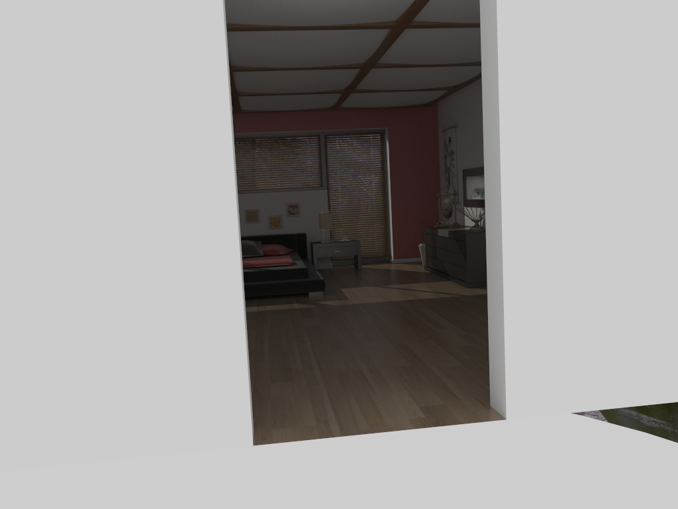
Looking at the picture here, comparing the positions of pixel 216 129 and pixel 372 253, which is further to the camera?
pixel 372 253

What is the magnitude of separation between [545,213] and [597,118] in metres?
0.50

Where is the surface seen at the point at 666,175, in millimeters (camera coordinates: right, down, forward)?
(1560, -377, 2797)

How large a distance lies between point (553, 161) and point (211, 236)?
1.60m

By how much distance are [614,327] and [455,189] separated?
5.79 m

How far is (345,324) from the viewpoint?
16.6 ft

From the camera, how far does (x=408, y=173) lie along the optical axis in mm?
9132

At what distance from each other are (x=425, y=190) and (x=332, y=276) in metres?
2.21

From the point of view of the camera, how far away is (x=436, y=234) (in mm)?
7657

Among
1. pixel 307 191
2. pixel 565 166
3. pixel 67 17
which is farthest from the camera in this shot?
pixel 307 191

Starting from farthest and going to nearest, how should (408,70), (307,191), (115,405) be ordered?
(307,191), (408,70), (115,405)

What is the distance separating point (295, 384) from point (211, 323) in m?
1.07

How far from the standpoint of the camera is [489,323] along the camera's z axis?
294cm

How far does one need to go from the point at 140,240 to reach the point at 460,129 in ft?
21.0

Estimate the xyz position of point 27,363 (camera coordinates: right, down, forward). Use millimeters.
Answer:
(-1324, 463, 2496)

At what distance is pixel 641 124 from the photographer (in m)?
2.76

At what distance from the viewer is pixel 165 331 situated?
8.40 ft

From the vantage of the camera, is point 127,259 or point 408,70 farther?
point 408,70

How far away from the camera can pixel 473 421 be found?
2.81 metres

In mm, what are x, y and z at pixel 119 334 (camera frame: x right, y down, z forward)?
(-947, 344, 2534)

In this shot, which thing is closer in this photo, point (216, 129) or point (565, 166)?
point (216, 129)

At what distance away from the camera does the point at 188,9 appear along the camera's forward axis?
8.03ft

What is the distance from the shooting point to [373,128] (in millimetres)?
9013
